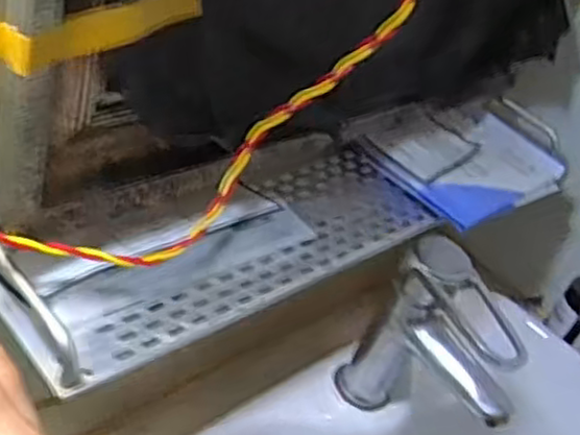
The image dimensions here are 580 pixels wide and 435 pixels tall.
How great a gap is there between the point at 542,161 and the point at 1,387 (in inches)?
24.15

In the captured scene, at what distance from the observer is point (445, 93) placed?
2.437 feet

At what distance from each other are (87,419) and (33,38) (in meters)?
0.426

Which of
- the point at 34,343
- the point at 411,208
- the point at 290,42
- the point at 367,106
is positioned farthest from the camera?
the point at 411,208

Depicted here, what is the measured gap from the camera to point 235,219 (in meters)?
0.550

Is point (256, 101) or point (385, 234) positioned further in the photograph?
point (385, 234)

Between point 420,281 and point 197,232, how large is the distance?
0.169m

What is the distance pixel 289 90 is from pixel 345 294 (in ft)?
1.242

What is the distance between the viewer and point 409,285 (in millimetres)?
569

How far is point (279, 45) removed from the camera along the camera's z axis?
1.641 ft

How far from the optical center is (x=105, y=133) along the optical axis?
1.524ft

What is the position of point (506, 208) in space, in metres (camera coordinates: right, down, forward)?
(0.196, -0.009, 0.717)

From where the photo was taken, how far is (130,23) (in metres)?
0.392

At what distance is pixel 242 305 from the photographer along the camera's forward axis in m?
0.519

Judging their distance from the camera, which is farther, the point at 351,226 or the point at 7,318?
the point at 351,226

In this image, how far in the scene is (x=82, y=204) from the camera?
451 mm

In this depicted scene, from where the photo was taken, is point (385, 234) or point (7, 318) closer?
point (7, 318)

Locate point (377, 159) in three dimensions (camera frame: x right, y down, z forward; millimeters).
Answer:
(77, -52, 692)

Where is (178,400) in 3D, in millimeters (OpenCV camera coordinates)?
(-107, 175, 720)

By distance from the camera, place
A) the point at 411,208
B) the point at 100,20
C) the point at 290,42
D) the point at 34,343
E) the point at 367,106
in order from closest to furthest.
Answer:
the point at 100,20
the point at 34,343
the point at 290,42
the point at 367,106
the point at 411,208

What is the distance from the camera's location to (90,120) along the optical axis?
441 mm

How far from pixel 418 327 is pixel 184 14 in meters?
0.293

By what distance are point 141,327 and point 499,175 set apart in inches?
16.32
